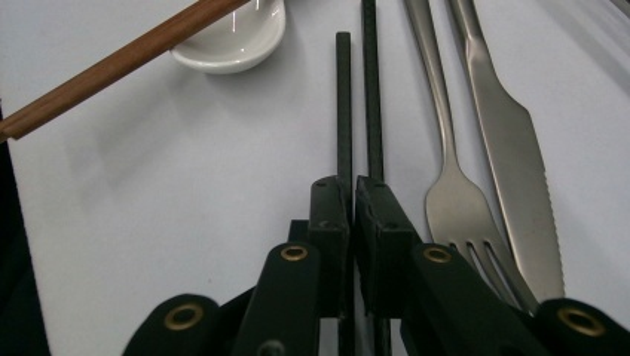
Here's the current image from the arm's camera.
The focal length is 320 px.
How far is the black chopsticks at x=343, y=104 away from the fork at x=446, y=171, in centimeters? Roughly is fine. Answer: 5 cm.
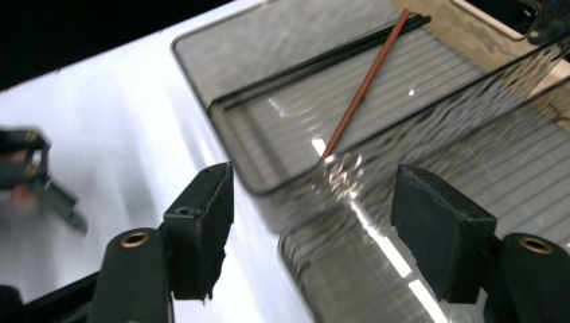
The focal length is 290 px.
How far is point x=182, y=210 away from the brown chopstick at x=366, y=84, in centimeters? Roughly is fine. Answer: 24 cm.
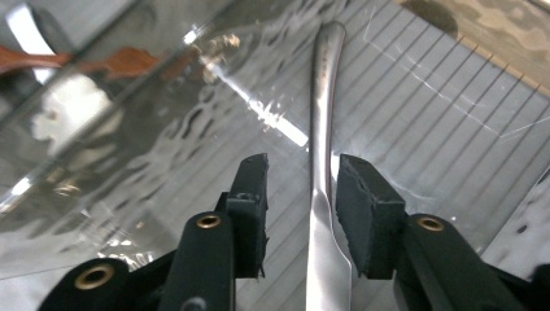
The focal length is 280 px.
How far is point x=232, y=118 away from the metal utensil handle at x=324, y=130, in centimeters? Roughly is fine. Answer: 5 cm.
